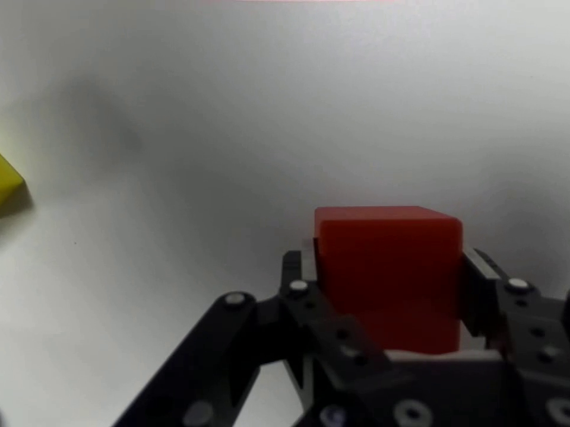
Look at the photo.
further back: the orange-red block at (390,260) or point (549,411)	the orange-red block at (390,260)
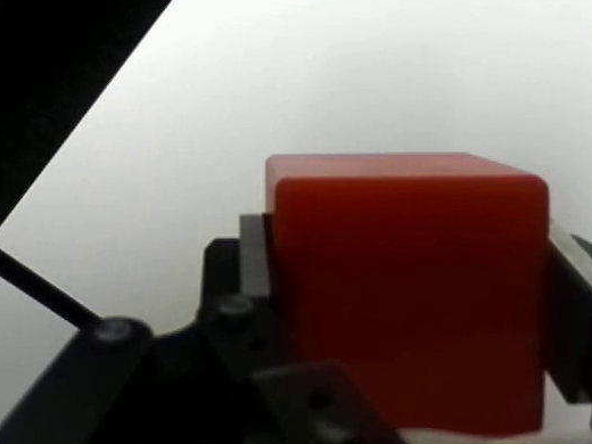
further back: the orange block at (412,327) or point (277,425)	the orange block at (412,327)
